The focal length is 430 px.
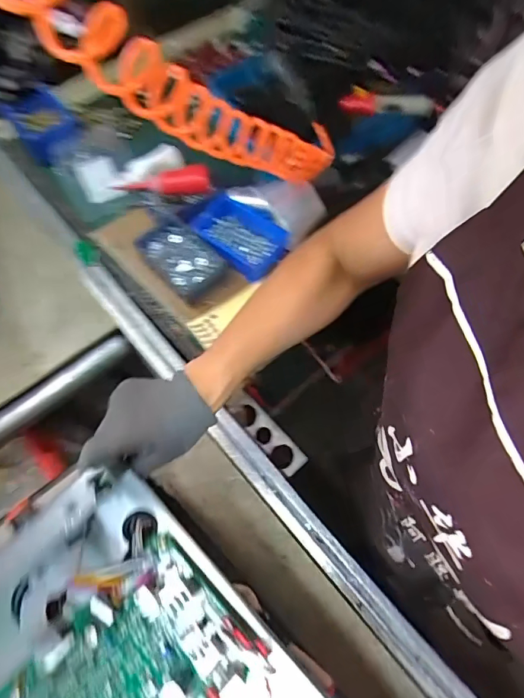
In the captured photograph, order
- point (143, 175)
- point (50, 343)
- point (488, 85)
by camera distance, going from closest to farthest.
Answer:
point (488, 85) → point (50, 343) → point (143, 175)

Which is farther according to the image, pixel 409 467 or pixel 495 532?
pixel 409 467

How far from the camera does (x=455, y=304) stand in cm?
24.4

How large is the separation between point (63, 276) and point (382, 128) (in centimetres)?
67.0

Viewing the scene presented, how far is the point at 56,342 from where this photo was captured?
72.4cm

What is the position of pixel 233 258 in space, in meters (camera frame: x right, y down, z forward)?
(-0.049, -0.157, 0.754)

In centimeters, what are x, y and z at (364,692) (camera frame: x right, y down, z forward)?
(12.7, 42.6, 53.9)

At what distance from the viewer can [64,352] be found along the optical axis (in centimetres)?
72.4

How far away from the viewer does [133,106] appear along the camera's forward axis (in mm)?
430

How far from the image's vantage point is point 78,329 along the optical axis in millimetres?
742

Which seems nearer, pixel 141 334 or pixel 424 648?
pixel 424 648

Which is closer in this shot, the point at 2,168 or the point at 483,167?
the point at 483,167

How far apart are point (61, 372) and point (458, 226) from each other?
656mm

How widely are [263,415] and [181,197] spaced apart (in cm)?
40.9

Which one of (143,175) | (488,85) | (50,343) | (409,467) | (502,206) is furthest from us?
(143,175)

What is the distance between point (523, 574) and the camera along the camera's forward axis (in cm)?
22.0

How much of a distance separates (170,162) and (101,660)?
0.760 m

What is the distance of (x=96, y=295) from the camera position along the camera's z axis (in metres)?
0.769

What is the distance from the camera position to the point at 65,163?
850 millimetres

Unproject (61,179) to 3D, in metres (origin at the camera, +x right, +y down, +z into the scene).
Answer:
(-0.387, -0.327, 0.838)

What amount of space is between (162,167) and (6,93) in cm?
78.9

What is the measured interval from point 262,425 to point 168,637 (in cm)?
41.8

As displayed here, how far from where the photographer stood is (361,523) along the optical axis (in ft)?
3.582
